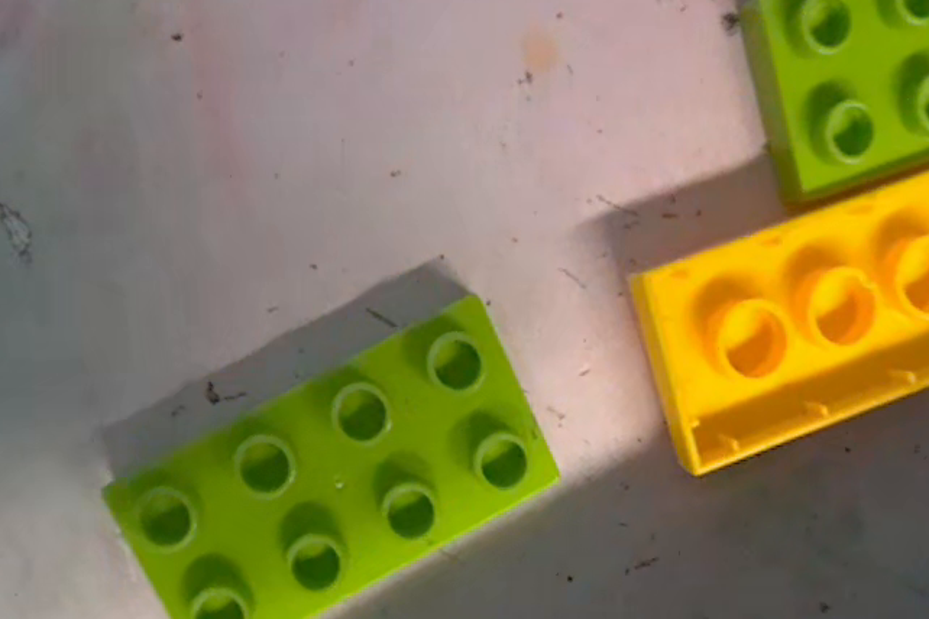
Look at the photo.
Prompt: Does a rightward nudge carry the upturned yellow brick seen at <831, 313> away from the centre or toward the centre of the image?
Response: away from the centre

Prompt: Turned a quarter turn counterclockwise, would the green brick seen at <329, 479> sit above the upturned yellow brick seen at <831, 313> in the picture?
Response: no

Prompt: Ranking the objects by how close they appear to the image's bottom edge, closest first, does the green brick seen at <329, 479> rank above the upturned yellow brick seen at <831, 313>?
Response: yes

